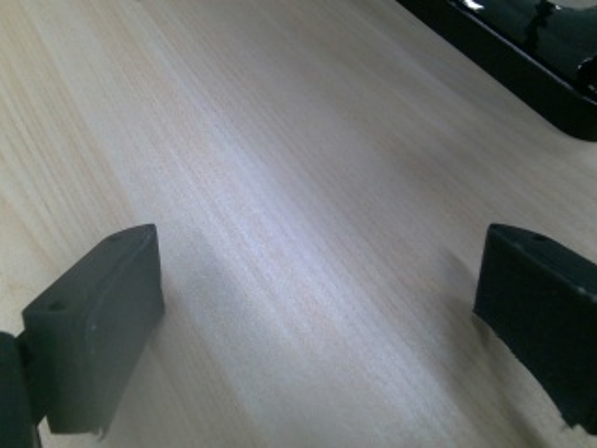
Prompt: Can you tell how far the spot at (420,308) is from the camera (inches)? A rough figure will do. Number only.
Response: 4

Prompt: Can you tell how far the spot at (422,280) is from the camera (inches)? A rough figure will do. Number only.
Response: 4

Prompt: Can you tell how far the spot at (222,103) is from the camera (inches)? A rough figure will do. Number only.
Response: 5

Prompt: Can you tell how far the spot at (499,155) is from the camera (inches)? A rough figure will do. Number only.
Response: 5

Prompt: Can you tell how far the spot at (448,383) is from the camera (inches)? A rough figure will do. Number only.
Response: 4

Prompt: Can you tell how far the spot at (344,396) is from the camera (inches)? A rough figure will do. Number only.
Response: 4

